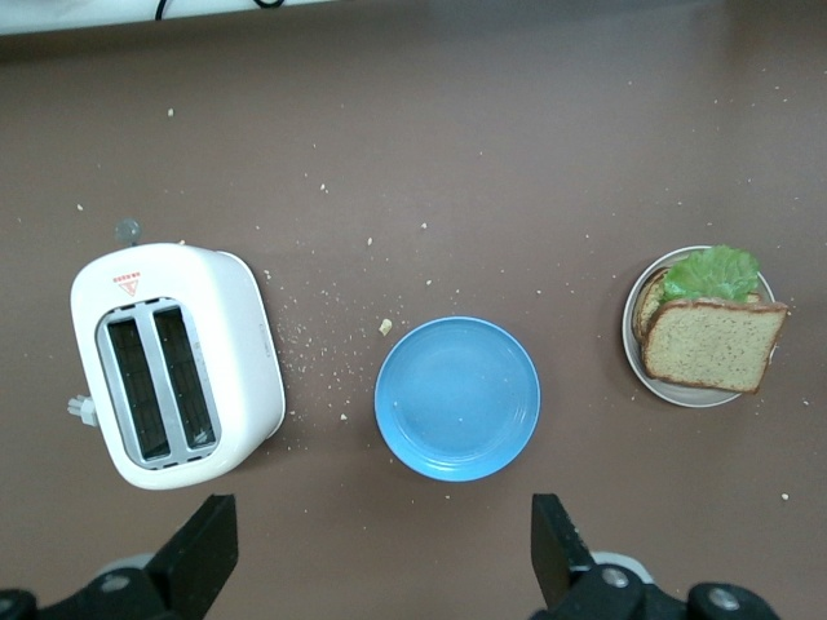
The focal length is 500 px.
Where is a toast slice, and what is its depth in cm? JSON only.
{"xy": [704, 342], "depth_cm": 58.3}
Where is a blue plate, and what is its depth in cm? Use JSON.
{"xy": [458, 386], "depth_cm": 61.2}
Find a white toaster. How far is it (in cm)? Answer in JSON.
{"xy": [176, 348], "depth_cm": 45.3}
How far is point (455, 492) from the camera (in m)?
0.622
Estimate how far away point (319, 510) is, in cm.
61.5
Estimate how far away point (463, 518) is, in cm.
62.3
